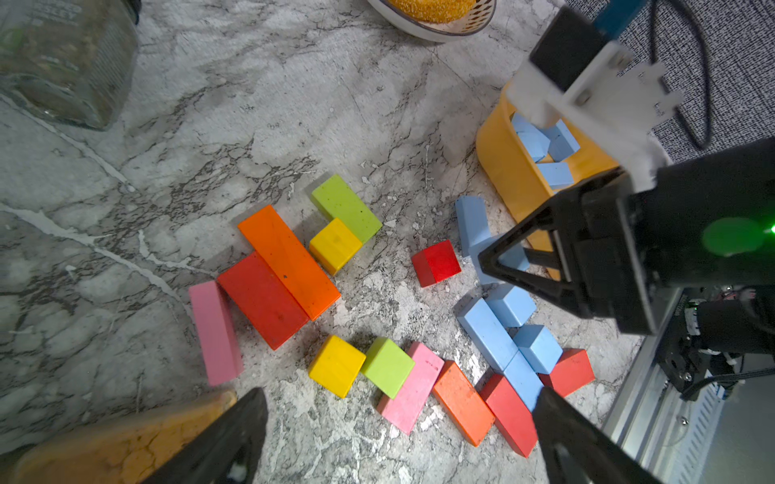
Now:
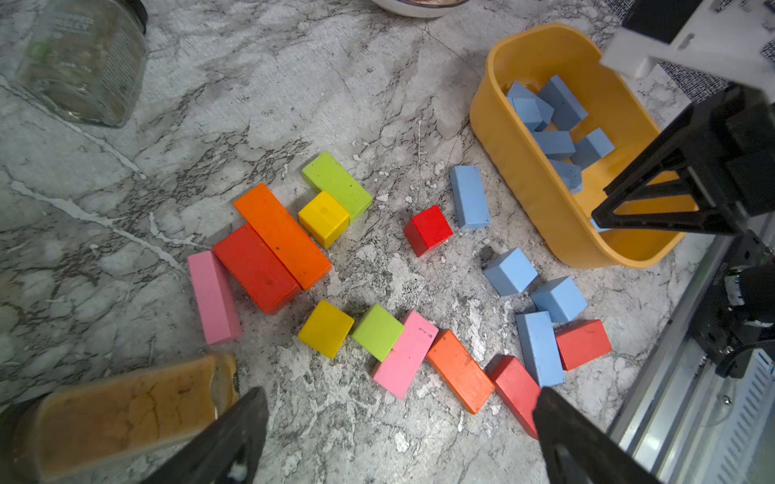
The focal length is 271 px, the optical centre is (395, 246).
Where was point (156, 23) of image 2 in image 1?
[148, 13]
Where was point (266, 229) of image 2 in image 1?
[273, 255]
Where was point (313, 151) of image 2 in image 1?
[321, 171]
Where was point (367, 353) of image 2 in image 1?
[373, 386]
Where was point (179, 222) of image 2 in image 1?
[174, 242]
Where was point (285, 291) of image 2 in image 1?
[294, 325]
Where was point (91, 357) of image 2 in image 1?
[65, 398]
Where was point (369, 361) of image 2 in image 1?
[375, 394]
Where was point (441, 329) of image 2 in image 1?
[446, 361]
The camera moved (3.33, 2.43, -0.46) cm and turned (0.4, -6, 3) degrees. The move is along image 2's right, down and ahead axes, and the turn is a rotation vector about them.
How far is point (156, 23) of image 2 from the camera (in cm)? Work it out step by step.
In image 1: (148, 13)
Lens distortion: small, but non-square pixels can throw off triangulation
Depth by eye ~ 24.9 cm
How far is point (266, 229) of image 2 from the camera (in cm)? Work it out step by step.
In image 1: (273, 255)
Lens distortion: small
With the camera's turn undone = (273, 255) rotated by (-0.4, 6, -3) degrees = (306, 262)
Disparity in x = 306 - 266 = 40 px
Pixels from centre = 306 - 395 = -89 px
Depth = (focal length * move right - pixels from centre * move ahead) / disparity = (271 * 3.33 - (-89) * (-0.46)) / 40 = (902.43 - 40.94) / 40 = 861.49 / 40 = 21.5 cm
